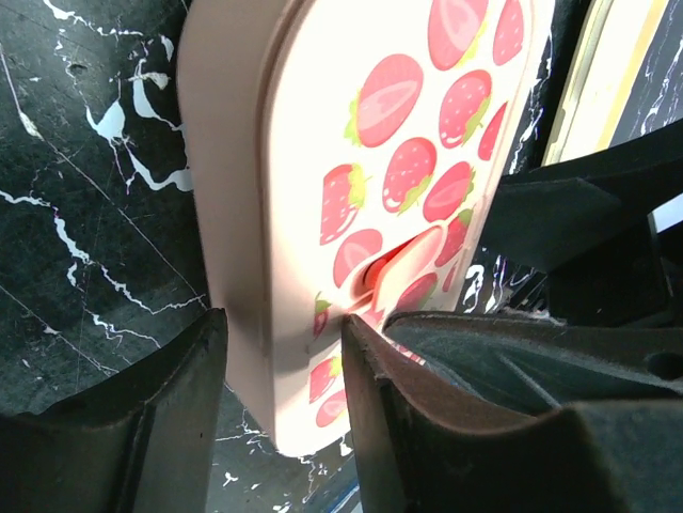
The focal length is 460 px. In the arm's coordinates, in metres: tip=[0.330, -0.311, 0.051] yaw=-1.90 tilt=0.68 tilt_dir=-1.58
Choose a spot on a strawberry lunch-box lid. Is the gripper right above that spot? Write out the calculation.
Strawberry lunch-box lid: at (354, 96)
Where the gripper would land: (280, 315)
Offset right in the picture ≈ 0.007 m
Offset up in the picture ≈ 0.074 m
Picture right, in the arm's axes = (cos(yaw), sin(yaw)) = (cos(-1.90), sin(-1.90)) = (-0.323, -0.946)
Picture up, in the arm's axes = (-sin(yaw), cos(yaw)) = (0.946, -0.323)
Move = offset right × picture right + offset up × picture up = 0.007 × (-0.323, -0.946) + 0.074 × (0.946, -0.323) = (0.068, -0.031) m
New position = tip + move = (0.330, -0.311) + (0.068, -0.031) = (0.398, -0.342) m
Length of the move = √(0.068² + (-0.031)²) = 0.075 m
Lined up (within 0.02 m)? 0.075 ≥ 0.02, so no
